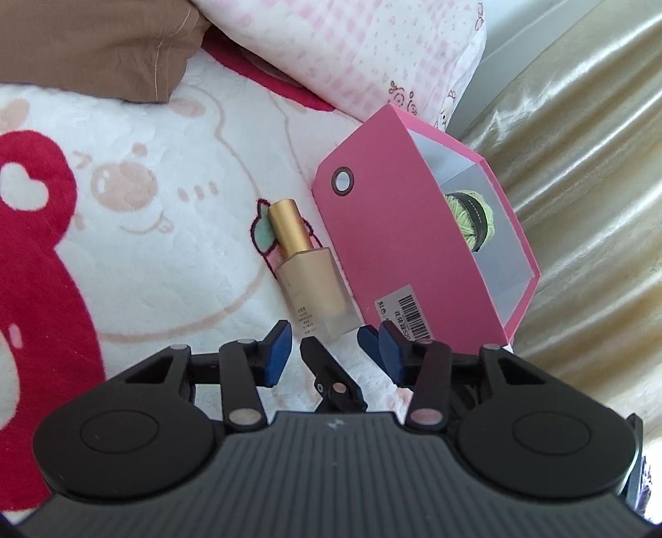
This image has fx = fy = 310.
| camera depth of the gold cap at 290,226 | 23 centimetres. |
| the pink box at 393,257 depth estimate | 23 centimetres. |
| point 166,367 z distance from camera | 8 centimetres. |
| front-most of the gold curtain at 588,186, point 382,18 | Point 382,18. |
